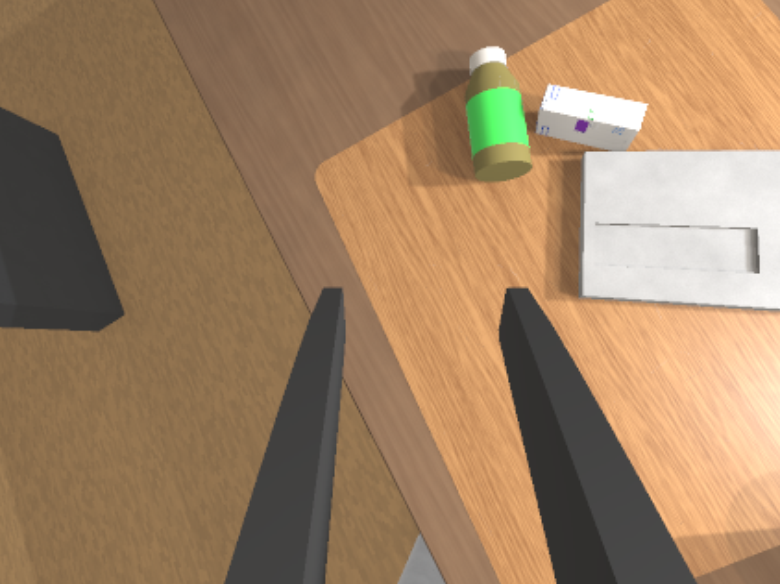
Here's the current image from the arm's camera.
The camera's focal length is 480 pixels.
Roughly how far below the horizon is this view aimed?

approx. 76 degrees

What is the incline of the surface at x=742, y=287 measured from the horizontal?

approx. 0 degrees

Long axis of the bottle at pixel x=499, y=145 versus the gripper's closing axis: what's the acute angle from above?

approx. 85 degrees

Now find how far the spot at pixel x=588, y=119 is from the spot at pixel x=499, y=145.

approx. 65 millimetres

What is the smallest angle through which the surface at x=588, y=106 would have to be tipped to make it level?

approx. 0 degrees

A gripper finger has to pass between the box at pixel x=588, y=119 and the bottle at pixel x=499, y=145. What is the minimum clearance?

approx. 9 millimetres

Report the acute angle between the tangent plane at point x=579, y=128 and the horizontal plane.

approx. 90 degrees

